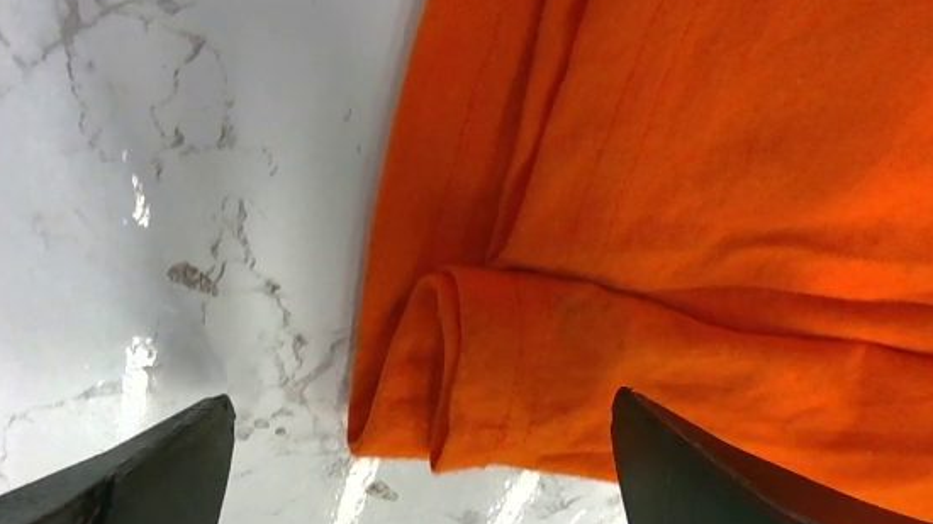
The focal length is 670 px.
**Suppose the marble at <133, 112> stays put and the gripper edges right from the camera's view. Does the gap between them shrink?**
no

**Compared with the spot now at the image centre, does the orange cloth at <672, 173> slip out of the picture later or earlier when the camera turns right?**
later

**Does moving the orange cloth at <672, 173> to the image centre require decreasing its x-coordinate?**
yes

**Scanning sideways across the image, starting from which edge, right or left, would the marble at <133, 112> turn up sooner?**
left

